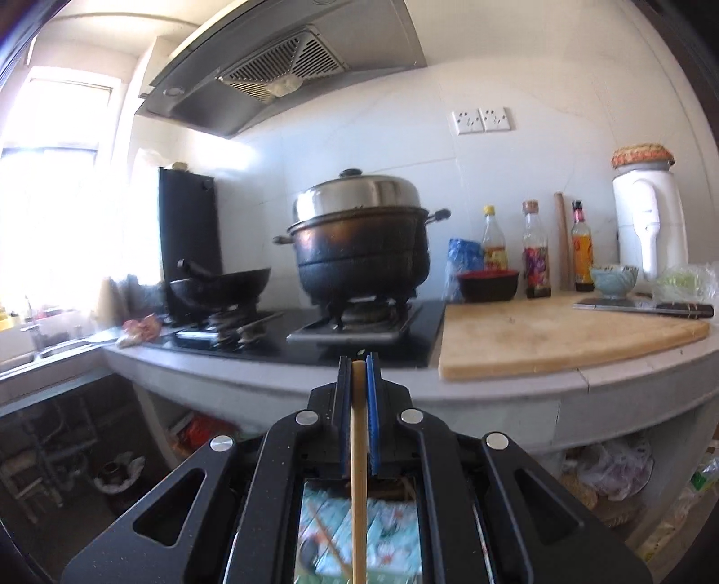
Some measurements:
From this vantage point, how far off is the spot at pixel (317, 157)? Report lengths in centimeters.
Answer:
I'd estimate 87.3 cm.
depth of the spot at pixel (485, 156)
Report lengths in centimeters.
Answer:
It's roughly 67.3 cm from the lens.
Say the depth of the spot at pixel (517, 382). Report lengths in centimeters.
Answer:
The camera is 23.3 cm from the spot at pixel (517, 382).
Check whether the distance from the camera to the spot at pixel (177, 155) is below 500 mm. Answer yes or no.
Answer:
No
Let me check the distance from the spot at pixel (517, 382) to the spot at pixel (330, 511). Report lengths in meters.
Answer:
That's roughly 0.392 m.
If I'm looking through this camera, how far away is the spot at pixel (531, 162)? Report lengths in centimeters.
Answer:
Estimated at 62.0 cm.
